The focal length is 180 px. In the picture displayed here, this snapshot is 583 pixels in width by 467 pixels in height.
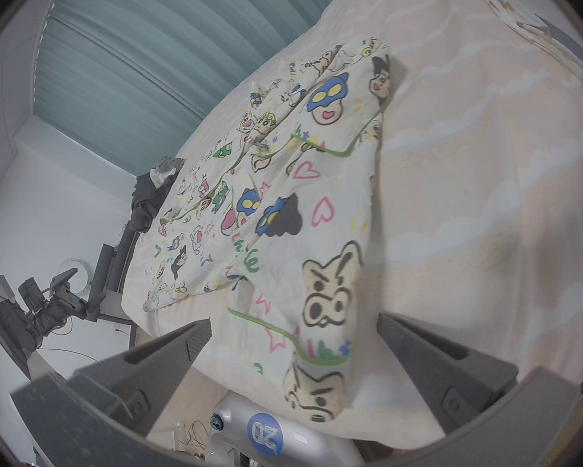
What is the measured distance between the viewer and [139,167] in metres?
1.941

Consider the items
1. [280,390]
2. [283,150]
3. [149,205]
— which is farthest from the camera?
[149,205]

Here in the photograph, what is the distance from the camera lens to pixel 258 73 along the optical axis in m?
0.705

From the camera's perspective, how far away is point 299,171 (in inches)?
5.74

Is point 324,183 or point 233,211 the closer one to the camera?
point 324,183

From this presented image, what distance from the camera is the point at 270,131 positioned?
231 millimetres

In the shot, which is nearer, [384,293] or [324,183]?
[384,293]

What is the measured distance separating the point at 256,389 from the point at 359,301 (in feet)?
0.396

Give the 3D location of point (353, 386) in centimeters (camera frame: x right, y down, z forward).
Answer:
(3.4, 8.3, 7.5)

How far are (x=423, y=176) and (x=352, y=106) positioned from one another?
0.288 feet

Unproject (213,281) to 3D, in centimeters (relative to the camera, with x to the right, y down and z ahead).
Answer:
(-8.3, 5.1, 17.5)

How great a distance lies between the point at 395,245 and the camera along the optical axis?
0.089 metres

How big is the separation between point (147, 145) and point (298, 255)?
8.474 feet

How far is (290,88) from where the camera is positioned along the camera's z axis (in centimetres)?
26.1

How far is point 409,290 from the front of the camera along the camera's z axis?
0.076 meters

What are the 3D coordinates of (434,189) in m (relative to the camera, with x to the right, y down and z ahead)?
(0.083, -0.025, 0.085)

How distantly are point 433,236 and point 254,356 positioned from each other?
0.146 m

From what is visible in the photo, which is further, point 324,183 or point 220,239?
point 220,239

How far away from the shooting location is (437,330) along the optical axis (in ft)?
0.202

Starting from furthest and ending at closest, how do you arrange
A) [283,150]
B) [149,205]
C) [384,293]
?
[149,205] > [283,150] > [384,293]

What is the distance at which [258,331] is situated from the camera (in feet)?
0.394

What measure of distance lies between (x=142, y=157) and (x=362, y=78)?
2.788 metres

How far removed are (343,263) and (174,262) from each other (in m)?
0.319
